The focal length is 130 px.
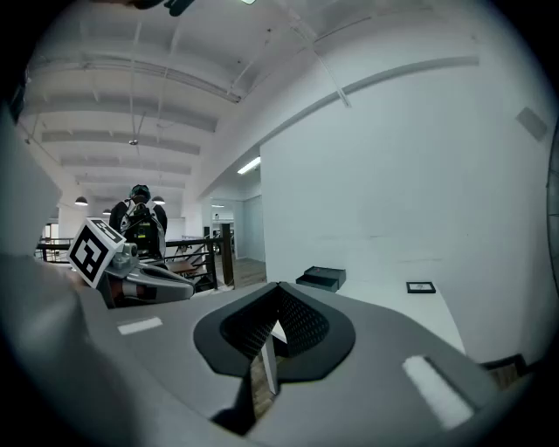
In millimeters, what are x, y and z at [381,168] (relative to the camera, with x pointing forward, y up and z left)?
(622, 302, -579)

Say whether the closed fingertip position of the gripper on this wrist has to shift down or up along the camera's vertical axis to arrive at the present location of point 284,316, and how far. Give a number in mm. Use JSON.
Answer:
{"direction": "down", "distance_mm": 23}

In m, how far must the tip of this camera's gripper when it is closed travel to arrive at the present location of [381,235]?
0.78

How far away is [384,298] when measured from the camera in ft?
1.92

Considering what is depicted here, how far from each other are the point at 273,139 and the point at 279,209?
73.9 centimetres

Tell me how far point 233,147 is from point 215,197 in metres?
2.86

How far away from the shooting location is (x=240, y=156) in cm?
158.3

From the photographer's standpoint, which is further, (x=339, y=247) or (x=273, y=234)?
(x=273, y=234)

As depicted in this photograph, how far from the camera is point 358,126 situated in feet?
2.24

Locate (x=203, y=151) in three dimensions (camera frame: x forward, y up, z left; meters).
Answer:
(3.049, 1.902, 2.077)

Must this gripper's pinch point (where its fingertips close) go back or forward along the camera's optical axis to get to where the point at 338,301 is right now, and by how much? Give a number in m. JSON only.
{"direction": "back", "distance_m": 0.033}

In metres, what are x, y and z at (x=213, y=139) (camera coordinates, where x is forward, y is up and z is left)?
(2.498, 1.846, 1.501)

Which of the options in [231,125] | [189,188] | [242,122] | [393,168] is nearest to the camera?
[393,168]

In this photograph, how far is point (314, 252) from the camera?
935 mm

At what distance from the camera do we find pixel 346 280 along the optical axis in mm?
766

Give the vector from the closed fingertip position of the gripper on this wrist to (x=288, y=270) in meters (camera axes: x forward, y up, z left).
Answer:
(0.998, -0.371, -0.078)

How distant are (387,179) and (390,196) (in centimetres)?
10.1

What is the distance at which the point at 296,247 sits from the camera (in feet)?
3.44

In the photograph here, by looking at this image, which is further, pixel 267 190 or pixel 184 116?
pixel 184 116

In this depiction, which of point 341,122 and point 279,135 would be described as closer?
point 341,122

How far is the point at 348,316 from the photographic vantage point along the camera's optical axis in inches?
2.25

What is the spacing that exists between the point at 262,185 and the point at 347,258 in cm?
103.8

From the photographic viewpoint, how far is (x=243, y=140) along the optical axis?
1.54 meters

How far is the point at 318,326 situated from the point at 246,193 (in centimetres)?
468.7

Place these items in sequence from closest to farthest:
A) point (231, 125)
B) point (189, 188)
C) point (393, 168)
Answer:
point (393, 168), point (231, 125), point (189, 188)

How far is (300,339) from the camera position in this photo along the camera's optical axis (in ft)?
0.24

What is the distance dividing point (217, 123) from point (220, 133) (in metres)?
0.54
